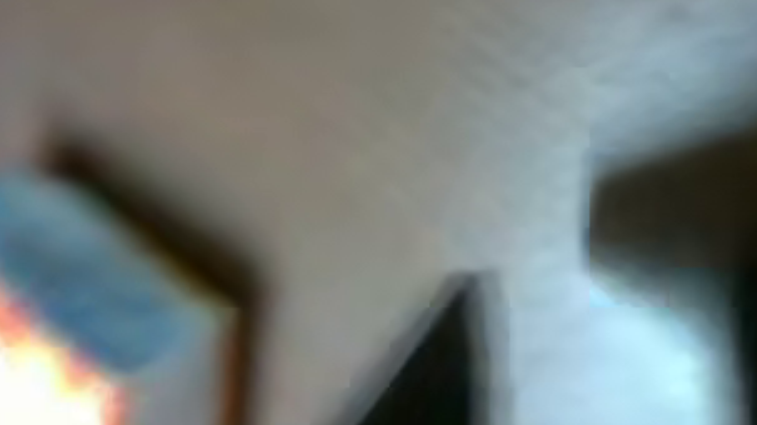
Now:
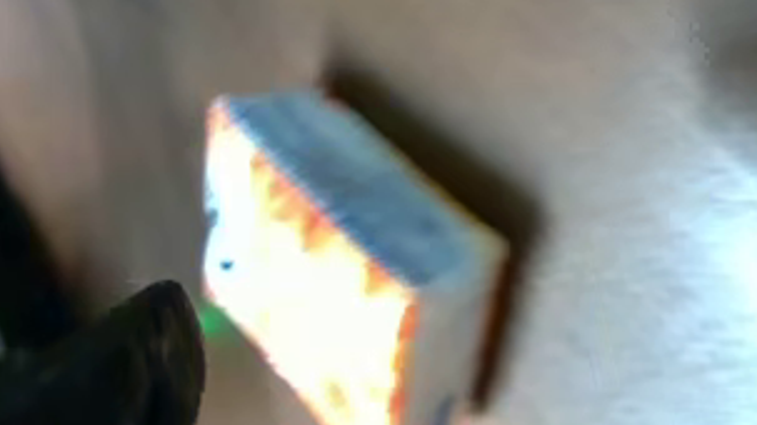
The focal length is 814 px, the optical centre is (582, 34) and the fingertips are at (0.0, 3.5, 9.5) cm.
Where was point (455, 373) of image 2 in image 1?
out of view
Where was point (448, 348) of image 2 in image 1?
out of view
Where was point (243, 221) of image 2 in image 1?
out of view
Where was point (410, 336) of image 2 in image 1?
out of view
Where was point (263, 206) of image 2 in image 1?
out of view
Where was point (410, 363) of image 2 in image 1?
out of view
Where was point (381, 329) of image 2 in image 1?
out of view
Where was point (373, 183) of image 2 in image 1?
[82, 266]
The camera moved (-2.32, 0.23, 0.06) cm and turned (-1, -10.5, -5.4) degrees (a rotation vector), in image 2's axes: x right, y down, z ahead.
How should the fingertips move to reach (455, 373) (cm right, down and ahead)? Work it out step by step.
Match in image 1: out of view, so can't triangulate
Estimated depth ≈ 16.3 cm
Right of the camera = (x - centre x) * depth / focal length = (455 - 582) * 16.3 / 814 = -2.5 cm
Down from the camera = (y - centre y) * depth / focal length = (373 - 34) * 16.3 / 814 = 6.8 cm
From the fingertips = (right, down, depth) - fingertips = (-2.5, 6.8, 16.3) - (0.0, 3.5, 9.5) = (-2.5, 3.3, 6.8) cm
Between the fingers? no
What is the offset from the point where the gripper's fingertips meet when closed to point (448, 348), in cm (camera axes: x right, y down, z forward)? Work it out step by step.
Match in image 1: out of view, so can't triangulate
Estimated depth ≈ 15.7 cm
Right of the camera = (x - centre x) * depth / focal length = (448 - 582) * 15.7 / 814 = -2.6 cm
Down from the camera = (y - centre y) * depth / focal length = (348 - 34) * 15.7 / 814 = 6.1 cm
From the fingertips = (right, down, depth) - fingertips = (-2.6, 6.1, 15.7) - (0.0, 3.5, 9.5) = (-2.6, 2.6, 6.2) cm
Between the fingers? no
